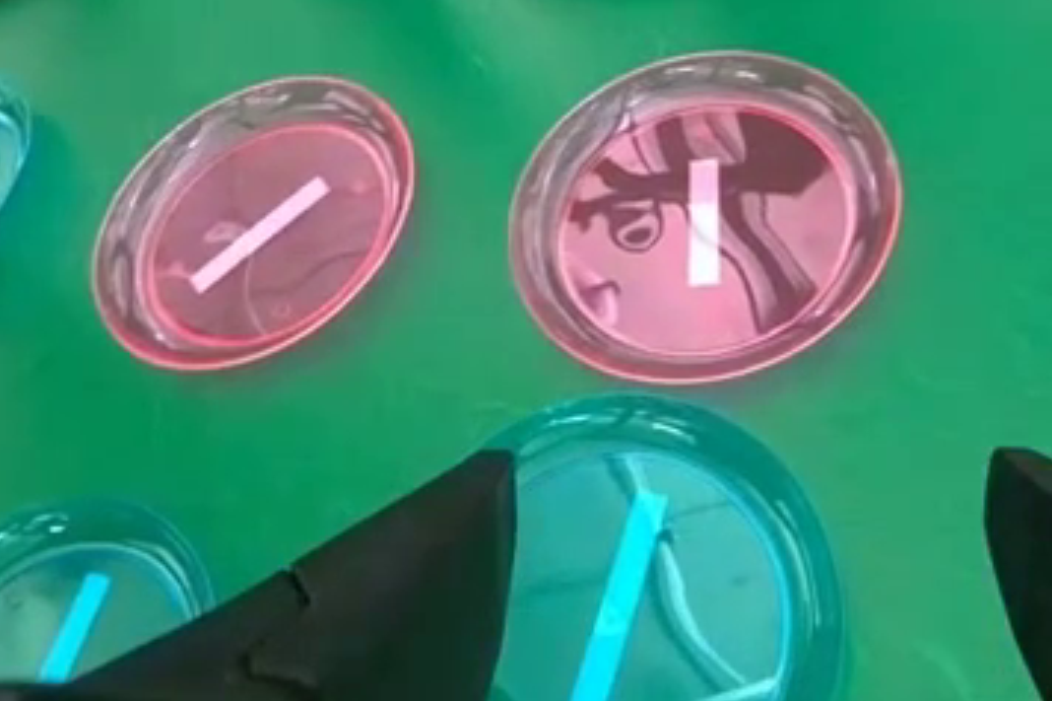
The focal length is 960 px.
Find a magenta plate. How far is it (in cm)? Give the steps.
Position in the image: (704, 208)
Endpoints: (512, 218), (899, 218)
Span in pixels = 899 - 512 = 387 px
True span ≈ 15.8 cm
Depth = focal length * true span / span in pixels = 960 * 15.8 / 387 = 39.2 cm
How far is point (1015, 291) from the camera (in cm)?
34.7
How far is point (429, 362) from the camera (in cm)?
38.8
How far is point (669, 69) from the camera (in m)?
0.424
